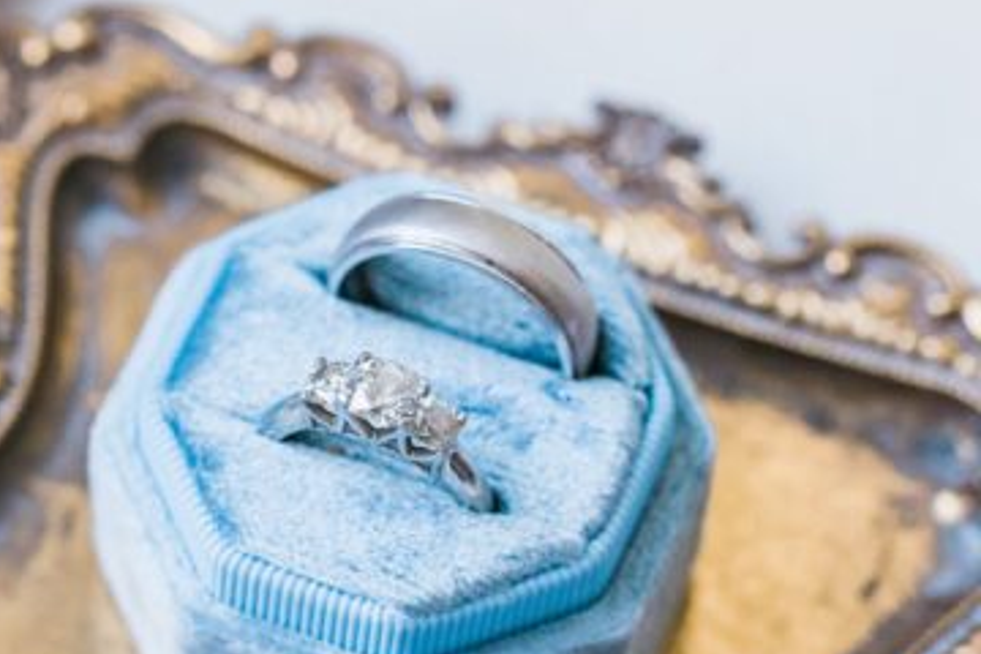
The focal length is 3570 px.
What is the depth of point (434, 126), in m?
0.35
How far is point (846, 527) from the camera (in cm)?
32.8
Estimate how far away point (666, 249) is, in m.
0.34
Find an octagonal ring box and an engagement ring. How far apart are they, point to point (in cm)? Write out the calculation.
Octagonal ring box: pixel (374, 546), depth ≈ 28.9 cm
Engagement ring: pixel (382, 421), depth ≈ 28.7 cm
Gap in the image plane ≈ 1.0 cm
Depth gap = 28.9 − 28.7 = 0.2 cm
Distance = √(gap in the image plane² + depth gap²) = √(1.0² + 0.2²) = 1.0 cm
